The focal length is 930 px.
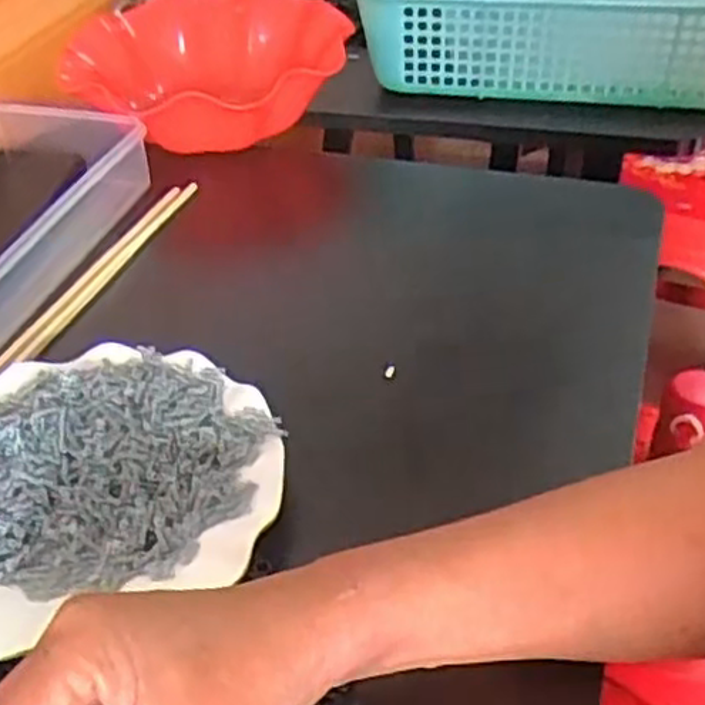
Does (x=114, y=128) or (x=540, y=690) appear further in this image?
(x=114, y=128)

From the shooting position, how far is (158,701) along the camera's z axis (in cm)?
28.0

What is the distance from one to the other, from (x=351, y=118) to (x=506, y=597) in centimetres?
53.5

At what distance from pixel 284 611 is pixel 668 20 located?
556mm

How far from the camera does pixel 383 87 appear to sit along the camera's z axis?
78.0 cm

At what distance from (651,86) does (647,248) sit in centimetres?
19.7

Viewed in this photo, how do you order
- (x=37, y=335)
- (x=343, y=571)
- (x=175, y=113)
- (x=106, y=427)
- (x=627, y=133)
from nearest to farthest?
1. (x=343, y=571)
2. (x=106, y=427)
3. (x=37, y=335)
4. (x=175, y=113)
5. (x=627, y=133)

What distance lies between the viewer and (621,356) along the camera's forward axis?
1.736 feet

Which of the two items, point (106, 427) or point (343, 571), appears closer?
point (343, 571)

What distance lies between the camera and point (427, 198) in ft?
2.289

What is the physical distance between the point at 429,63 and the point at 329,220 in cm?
15.9

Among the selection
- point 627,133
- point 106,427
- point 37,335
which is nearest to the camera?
point 106,427

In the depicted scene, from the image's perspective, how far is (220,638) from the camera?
0.295 metres

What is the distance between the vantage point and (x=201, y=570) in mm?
400

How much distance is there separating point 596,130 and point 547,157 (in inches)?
1.66

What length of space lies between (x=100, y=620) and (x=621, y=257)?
428 mm

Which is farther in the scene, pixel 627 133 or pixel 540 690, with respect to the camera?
pixel 627 133

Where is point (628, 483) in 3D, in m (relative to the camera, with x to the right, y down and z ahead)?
(0.107, 0.051, 0.365)

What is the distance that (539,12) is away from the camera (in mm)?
694

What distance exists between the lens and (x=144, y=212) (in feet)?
2.230

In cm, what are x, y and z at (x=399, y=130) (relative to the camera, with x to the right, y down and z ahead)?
(3.9, -18.5, 77.9)

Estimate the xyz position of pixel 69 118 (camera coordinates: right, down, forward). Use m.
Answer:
(-0.215, -0.177, 0.701)

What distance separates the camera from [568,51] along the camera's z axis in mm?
719
